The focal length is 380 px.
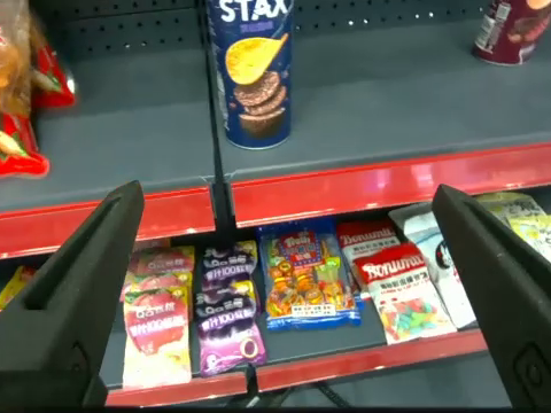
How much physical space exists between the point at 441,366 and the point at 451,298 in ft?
1.46

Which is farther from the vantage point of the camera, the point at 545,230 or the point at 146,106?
the point at 545,230

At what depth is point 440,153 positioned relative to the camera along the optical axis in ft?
1.14

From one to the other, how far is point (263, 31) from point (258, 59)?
0.067ft

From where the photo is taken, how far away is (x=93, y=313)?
87 mm

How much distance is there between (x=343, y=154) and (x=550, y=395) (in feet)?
0.92

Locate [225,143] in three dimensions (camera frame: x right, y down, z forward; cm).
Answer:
(-4.8, -6.0, 36.3)

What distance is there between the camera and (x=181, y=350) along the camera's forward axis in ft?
2.06

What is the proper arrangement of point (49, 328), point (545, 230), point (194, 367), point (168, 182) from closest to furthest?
point (49, 328)
point (168, 182)
point (194, 367)
point (545, 230)

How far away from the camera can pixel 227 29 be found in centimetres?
28.0

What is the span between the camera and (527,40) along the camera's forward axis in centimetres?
44.4

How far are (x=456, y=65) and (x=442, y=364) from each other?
849 mm

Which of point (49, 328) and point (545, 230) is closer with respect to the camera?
point (49, 328)

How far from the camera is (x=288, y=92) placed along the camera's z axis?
0.33m

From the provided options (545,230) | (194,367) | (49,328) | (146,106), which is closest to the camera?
(49,328)

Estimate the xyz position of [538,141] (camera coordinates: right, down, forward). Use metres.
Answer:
(0.242, -0.059, 0.353)

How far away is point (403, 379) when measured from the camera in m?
0.99

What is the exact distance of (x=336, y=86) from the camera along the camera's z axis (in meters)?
0.44

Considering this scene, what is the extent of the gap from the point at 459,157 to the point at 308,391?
823mm

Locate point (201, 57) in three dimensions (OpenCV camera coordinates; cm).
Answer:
(-10.0, -20.0, 50.5)

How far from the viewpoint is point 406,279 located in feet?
2.27

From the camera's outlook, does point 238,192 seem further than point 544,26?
No

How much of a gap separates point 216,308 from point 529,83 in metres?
0.57
